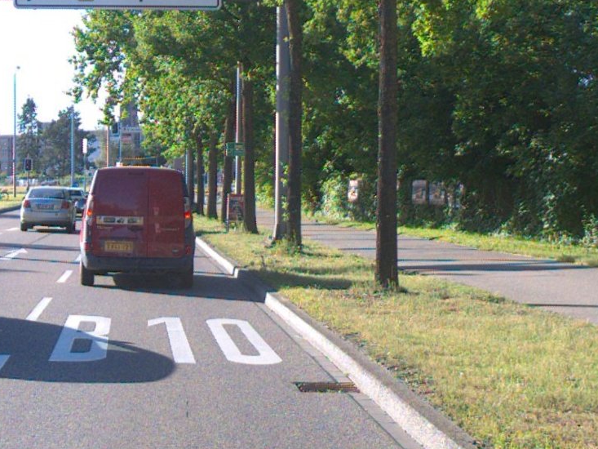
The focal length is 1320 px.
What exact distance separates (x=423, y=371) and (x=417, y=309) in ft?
15.7

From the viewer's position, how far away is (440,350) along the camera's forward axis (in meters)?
11.1

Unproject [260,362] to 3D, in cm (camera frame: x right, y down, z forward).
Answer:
(-33, 113, 1137)

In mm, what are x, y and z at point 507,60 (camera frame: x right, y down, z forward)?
(5758, -4354, 37175)

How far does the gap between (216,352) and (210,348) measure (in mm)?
127

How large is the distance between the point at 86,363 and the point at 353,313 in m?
3.82

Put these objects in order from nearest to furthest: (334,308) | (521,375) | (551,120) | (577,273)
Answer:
(521,375)
(334,308)
(577,273)
(551,120)

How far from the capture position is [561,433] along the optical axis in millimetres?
7622

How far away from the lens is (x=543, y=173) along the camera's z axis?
37338mm

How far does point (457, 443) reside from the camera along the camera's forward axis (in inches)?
306

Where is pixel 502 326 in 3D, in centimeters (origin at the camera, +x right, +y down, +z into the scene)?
(202, 96, 1342)

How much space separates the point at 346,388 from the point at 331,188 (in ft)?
152

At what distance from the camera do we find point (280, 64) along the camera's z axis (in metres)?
32.2

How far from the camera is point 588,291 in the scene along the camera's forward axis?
17.5 metres

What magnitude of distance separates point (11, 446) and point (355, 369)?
13.7ft

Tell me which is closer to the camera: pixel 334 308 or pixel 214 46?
pixel 334 308

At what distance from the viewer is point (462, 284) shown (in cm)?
1801

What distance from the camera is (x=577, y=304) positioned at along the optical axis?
15825 mm

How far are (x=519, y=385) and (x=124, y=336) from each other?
481 cm

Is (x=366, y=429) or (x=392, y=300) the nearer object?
(x=366, y=429)

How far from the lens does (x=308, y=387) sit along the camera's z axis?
10089mm

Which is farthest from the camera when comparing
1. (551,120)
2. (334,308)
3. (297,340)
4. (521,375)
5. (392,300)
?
(551,120)

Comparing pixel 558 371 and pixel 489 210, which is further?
pixel 489 210
